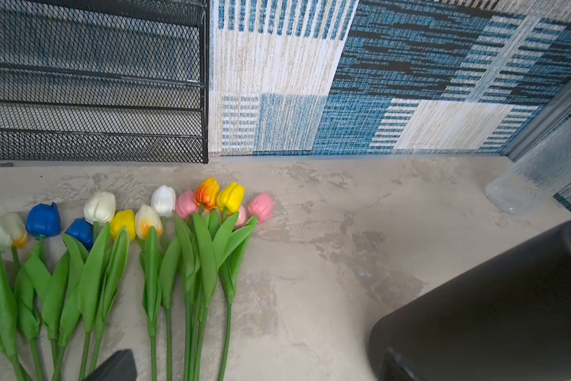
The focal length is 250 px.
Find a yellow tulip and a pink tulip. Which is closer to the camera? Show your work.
Yellow tulip: pixel (232, 194), depth ≈ 34.5 cm
Pink tulip: pixel (262, 204), depth ≈ 38.4 cm
Comparison: 34.5 < 38.4
Answer: yellow tulip
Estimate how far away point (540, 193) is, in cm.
46.9
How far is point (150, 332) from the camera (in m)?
0.276
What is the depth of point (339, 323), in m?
0.323
